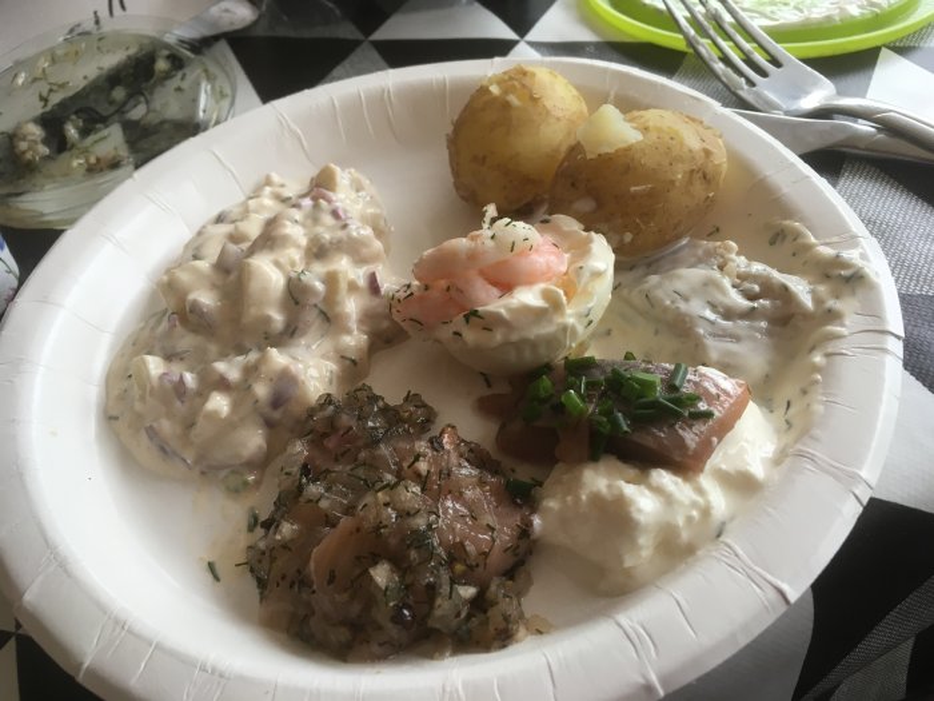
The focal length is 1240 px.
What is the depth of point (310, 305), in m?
0.32
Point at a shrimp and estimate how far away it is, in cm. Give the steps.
Position in the image: (477, 271)
Endpoints: (391, 306), (553, 241)
Span in pixels = √((553 − 391)² + (306 − 241)²) = 175 px
Physical span ≈ 4.3 cm
Distance = focal length × physical span / span in pixels = 1240 × 4.3 / 175 = 30.5 cm
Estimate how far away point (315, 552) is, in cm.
26.7
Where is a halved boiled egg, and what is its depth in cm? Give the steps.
Position in the image: (510, 293)
Endpoints: (392, 314), (611, 271)
Span in pixels = √((611 − 392)² + (314 − 271)²) = 223 px
Physical span ≈ 5.5 cm
Distance = focal length × physical span / span in pixels = 1240 × 5.5 / 223 = 30.6 cm
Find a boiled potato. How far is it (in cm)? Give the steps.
Position in the image: (639, 176)
Endpoints: (549, 199), (726, 156)
Span in pixels = √((726 − 549)² + (199 − 156)²) = 182 px
Physical span ≈ 4.8 cm
Distance = focal length × physical span / span in pixels = 1240 × 4.8 / 182 = 32.7 cm
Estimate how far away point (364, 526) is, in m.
0.27
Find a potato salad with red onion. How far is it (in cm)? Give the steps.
Position in the image: (256, 326)
Endpoints: (142, 462), (371, 190)
Span in pixels = √((371 − 142)² + (462 − 190)²) = 356 px
Physical span ≈ 9.1 cm
Distance = focal length × physical span / span in pixels = 1240 × 9.1 / 356 = 31.7 cm
